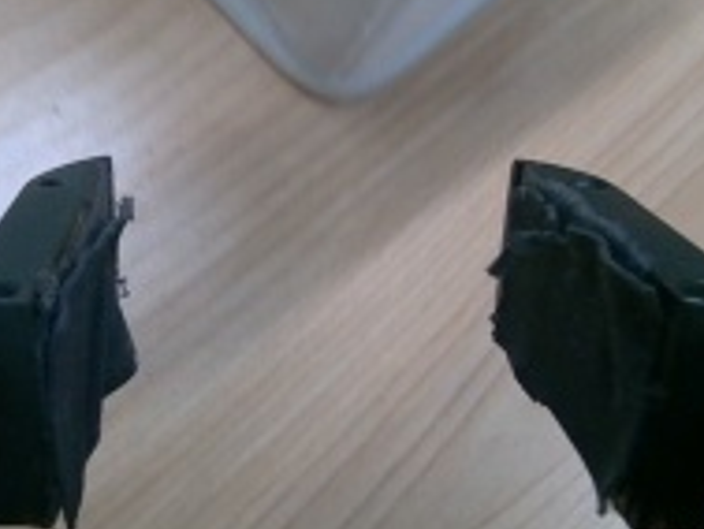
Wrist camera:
**Question:** which is deeper the point at column 9, row 169 or the point at column 683, row 106
**Answer:** the point at column 683, row 106

**Question:** At what distance from the camera does the point at column 631, row 426 appear?
**Answer:** ~8.2 cm

**Question:** The point at column 702, row 35 and the point at column 299, row 504: which of them is farther from the lens?
**Answer:** the point at column 702, row 35

**Question:** What distance is the point at column 355, row 270 from the camera at?
**Answer:** ~15.6 cm

**Question:** Is it more than 30 cm from the camera to the point at column 359, row 329?
**Answer:** nope

**Question:** So how far is the point at column 9, row 169 from the point at column 683, row 106?
**Answer:** ~14.9 cm

